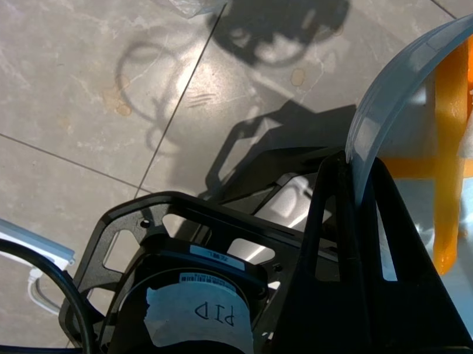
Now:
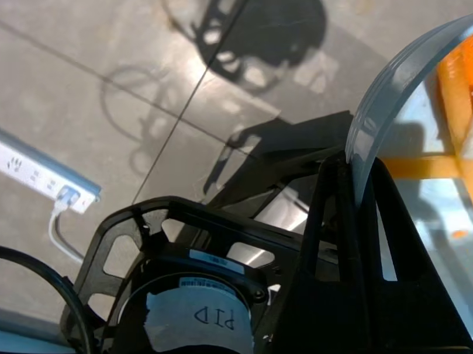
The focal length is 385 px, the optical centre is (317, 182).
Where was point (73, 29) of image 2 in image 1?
[34, 120]
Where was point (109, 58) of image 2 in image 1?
[70, 141]
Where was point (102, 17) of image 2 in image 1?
[60, 108]
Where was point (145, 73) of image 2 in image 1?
[105, 151]
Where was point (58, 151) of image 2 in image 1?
[32, 223]
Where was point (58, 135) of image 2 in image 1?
[31, 210]
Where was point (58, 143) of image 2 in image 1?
[31, 217]
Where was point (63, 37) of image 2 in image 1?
[25, 127]
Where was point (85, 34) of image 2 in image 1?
[45, 123]
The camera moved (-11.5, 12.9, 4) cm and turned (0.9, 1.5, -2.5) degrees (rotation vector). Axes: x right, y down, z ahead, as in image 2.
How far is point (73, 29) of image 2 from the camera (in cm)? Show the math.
Match in image 1: (34, 120)
Lens distortion: small
With the camera's turn undone = (34, 120) rotated by (-0.9, -1.5, 2.5) degrees = (22, 112)
Parallax in y = 112 − 29 = 83 px
Pixels from centre = 112 − 182 = -70 px
Depth = (focal length × move down − pixels from centre × move ahead) / parallax = (385 × 12.9 − (-70) × 4) / 83 = (4966.5 − (-280)) / 83 = 5246.5 / 83 = 63.2 cm
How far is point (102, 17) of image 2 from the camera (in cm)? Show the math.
Match in image 1: (60, 108)
Lens distortion: small
With the camera's turn undone = (60, 108) rotated by (-0.9, -1.5, 2.5) degrees = (49, 101)
Parallax in y = 101 − 17 = 84 px
Pixels from centre = 101 − 182 = -81 px
Depth = (focal length × move down − pixels from centre × move ahead) / parallax = (385 × 12.9 − (-81) × 4) / 84 = (4966.5 − (-324)) / 84 = 5290.5 / 84 = 63.0 cm
